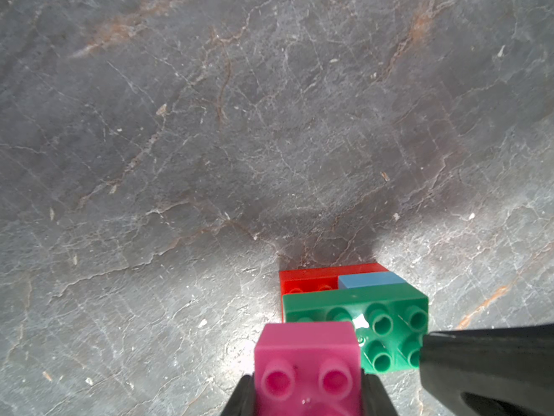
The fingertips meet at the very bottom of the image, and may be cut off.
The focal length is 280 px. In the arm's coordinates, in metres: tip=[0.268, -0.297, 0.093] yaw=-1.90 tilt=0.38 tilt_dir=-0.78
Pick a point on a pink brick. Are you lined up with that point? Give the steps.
Pink brick: pixel (306, 356)
Going straight down, the gripper lands at: (305, 396)
Error right in the image ≈ -0.002 m
Error up in the image ≈ 0.019 m
Image right, in the arm's axes = (cos(yaw), sin(yaw)) = (cos(-1.90), sin(-1.90)) = (-0.323, -0.946)
Image up, in the arm's axes = (-sin(yaw), cos(yaw)) = (0.946, -0.323)
Move = error right * image right + error up * image up = -0.002 * (-0.323, -0.946) + 0.019 * (0.946, -0.323) = (0.019, -0.004) m
New position = tip + move = (0.268, -0.297) + (0.019, -0.004) = (0.287, -0.301) m
Distance to move = sqrt(0.019^2 + (-0.004)^2) = 0.019 m
Lined up (within 0.02 m)? 0.019 < 0.02, so yes
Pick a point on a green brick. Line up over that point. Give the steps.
Green brick: pixel (392, 307)
Going straight down, the gripper lands at: (305, 396)
Error right in the image ≈ 0.044 m
Error up in the image ≈ 0.016 m
Image right, in the arm's axes = (cos(yaw), sin(yaw)) = (cos(-1.90), sin(-1.90)) = (-0.323, -0.946)
Image up, in the arm's axes = (-sin(yaw), cos(yaw)) = (0.946, -0.323)
Move = error right * image right + error up * image up = 0.044 * (-0.323, -0.946) + 0.016 * (0.946, -0.323) = (0.001, -0.047) m
New position = tip + move = (0.268, -0.297) + (0.001, -0.047) = (0.269, -0.344) m
Distance to move = sqrt(0.001^2 + (-0.047)^2) = 0.047 m
Lined up before the move (within 0.02 m)? 0.047 >= 0.02, so no
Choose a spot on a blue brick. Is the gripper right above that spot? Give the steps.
Blue brick: pixel (381, 277)
Going straight down, the gripper lands at: (305, 396)
Error right in the image ≈ 0.049 m
Error up in the image ≈ 0.023 m
Image right, in the arm's axes = (cos(yaw), sin(yaw)) = (cos(-1.90), sin(-1.90)) = (-0.323, -0.946)
Image up, in the arm's axes = (-sin(yaw), cos(yaw)) = (0.946, -0.323)
Move = error right * image right + error up * image up = 0.049 * (-0.323, -0.946) + 0.023 * (0.946, -0.323) = (0.006, -0.054) m
New position = tip + move = (0.268, -0.297) + (0.006, -0.054) = (0.274, -0.351) m
Distance to move = sqrt(0.006^2 + (-0.054)^2) = 0.054 m
Lined up (within 0.02 m)? 0.054 >= 0.02, so no
